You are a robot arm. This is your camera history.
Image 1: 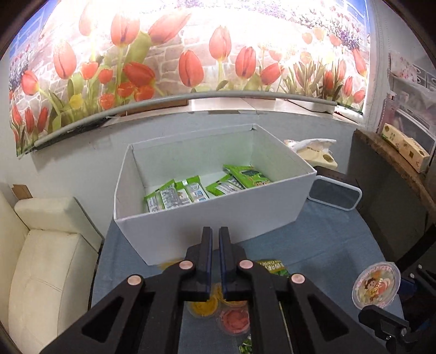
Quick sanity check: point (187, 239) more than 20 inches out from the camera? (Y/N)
N
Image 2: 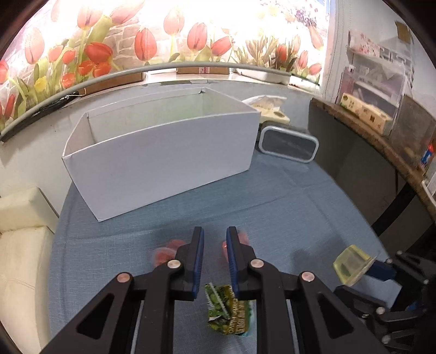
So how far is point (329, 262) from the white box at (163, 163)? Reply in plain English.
Between point (329, 262) and the white box at (163, 163), the distance is 11 inches.
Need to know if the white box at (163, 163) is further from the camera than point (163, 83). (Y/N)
N
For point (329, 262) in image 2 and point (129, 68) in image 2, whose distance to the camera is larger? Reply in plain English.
Of point (329, 262) in image 2 and point (129, 68) in image 2, the one with the larger depth is point (129, 68) in image 2.
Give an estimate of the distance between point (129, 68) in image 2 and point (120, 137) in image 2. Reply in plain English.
The distance of point (129, 68) in image 2 from point (120, 137) in image 2 is about 13 inches.
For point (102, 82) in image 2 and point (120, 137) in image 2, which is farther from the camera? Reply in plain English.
Given point (102, 82) in image 2 and point (120, 137) in image 2, the farther one from the lens is point (102, 82) in image 2.
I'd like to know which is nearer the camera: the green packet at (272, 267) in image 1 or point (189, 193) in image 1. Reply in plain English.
Comparing the green packet at (272, 267) in image 1 and point (189, 193) in image 1, the smaller distance from the camera belongs to the green packet at (272, 267) in image 1.
